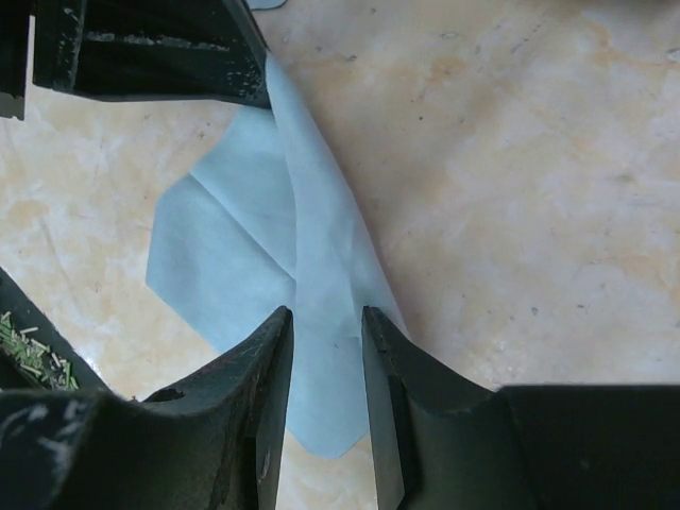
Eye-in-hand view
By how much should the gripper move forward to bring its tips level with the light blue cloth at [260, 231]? Close to 0.047 m.
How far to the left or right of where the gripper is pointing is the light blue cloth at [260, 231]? 0.031 m to the left, more or less.
